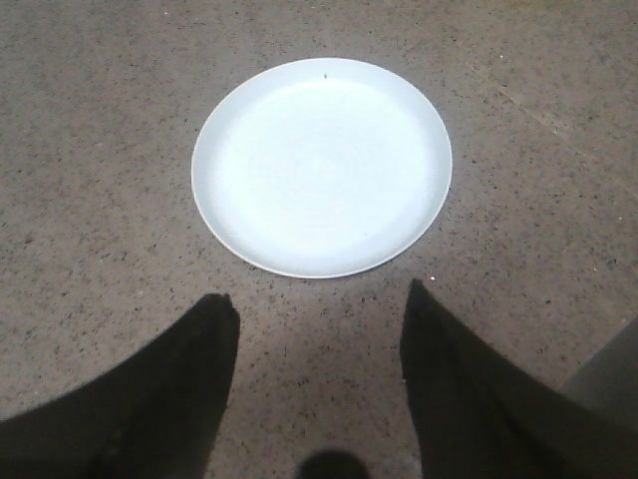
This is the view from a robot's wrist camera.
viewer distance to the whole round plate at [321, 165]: 36 centimetres
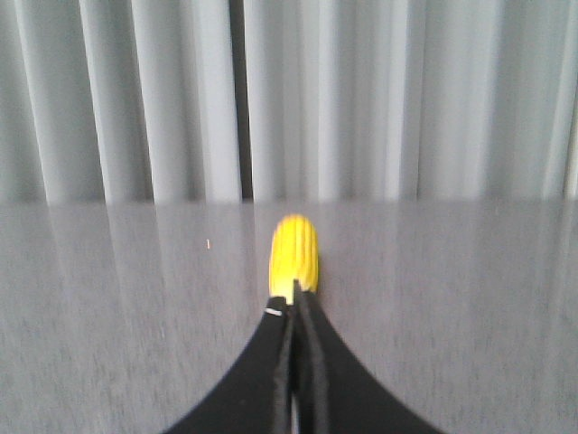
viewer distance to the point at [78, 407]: 29 centimetres
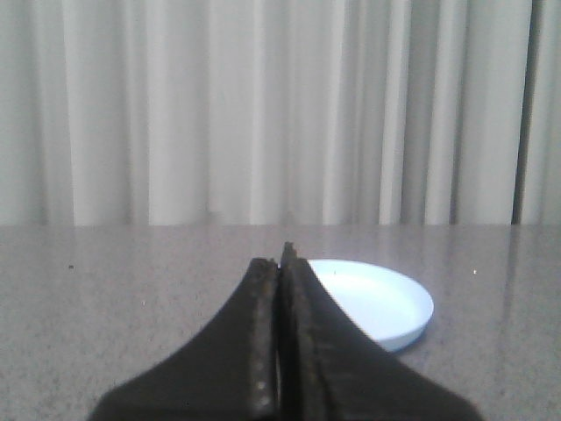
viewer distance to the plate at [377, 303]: 45 centimetres
